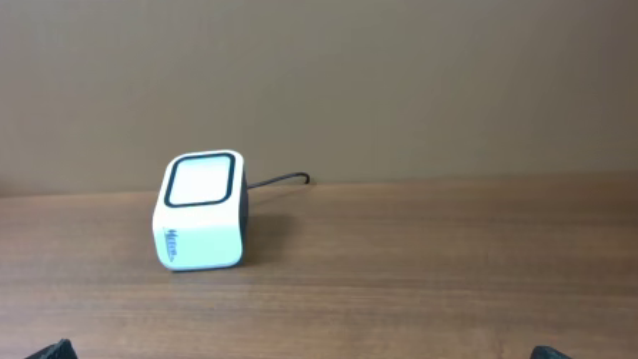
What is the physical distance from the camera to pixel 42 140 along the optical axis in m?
0.67

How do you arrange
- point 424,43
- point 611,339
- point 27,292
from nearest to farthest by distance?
point 611,339, point 27,292, point 424,43

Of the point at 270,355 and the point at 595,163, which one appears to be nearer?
the point at 270,355

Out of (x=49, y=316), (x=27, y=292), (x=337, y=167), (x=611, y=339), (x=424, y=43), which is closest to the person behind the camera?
(x=611, y=339)

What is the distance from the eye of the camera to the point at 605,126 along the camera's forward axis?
0.56m

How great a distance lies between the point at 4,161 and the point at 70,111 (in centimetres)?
16.0

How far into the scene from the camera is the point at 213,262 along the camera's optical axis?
0.47 meters

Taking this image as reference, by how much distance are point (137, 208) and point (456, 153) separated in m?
0.43

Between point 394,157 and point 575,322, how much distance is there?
309 millimetres

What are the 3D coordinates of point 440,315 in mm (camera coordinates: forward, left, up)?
(375, -98, -111)

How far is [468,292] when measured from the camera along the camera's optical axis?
39.8 cm

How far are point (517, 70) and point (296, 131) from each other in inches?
10.84

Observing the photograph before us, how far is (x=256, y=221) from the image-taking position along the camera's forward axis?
0.56 meters

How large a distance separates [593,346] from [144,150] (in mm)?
576

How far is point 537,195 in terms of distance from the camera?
547 mm

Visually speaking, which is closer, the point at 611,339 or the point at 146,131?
the point at 611,339

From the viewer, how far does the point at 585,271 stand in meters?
0.41

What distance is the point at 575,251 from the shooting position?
0.44m

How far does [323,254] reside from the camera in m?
0.48

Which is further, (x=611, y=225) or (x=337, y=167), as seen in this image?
(x=337, y=167)

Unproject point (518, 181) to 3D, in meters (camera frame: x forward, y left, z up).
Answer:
(0.588, -0.249, -0.003)

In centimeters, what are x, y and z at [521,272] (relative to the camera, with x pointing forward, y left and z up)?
(41.7, -18.1, -8.4)

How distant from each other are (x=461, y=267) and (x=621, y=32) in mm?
322
